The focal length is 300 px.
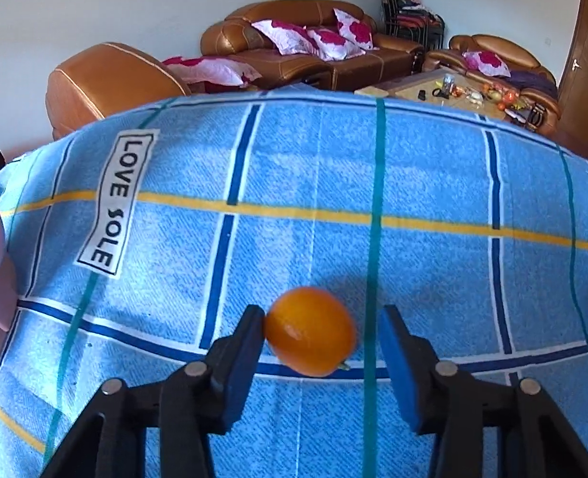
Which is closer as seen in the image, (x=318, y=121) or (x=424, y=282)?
(x=424, y=282)

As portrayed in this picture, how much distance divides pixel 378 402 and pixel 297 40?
2.068 metres

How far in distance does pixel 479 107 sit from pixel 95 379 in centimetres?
169.2

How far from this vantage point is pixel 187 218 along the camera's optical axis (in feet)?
0.504

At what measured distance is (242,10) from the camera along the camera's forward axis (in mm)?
1776

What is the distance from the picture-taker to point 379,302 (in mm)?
140

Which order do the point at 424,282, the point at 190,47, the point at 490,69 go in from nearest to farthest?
the point at 424,282
the point at 190,47
the point at 490,69

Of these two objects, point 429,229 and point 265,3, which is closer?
point 429,229

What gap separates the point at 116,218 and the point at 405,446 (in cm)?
19.3

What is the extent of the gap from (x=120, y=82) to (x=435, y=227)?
886 mm

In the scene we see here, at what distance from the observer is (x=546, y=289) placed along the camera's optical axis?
135 millimetres

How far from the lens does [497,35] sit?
228.8cm

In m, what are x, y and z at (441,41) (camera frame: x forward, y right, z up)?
(2.758, 1.801, 2.536)

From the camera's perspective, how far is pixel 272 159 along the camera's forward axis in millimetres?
161

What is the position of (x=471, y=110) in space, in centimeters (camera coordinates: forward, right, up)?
(115.5, 86.0, 64.3)

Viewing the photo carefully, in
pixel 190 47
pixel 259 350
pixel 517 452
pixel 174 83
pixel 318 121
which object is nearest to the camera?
pixel 517 452

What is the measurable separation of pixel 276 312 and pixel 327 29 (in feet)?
9.113

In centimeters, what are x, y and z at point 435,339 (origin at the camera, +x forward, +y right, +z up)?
(12.7, 6.9, -5.0)

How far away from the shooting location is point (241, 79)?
104.4 cm

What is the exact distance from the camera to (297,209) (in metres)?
0.155

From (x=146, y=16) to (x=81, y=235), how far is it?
6.905 ft

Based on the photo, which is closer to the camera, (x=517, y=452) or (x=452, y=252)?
(x=517, y=452)

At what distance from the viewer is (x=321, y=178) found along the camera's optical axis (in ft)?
0.519
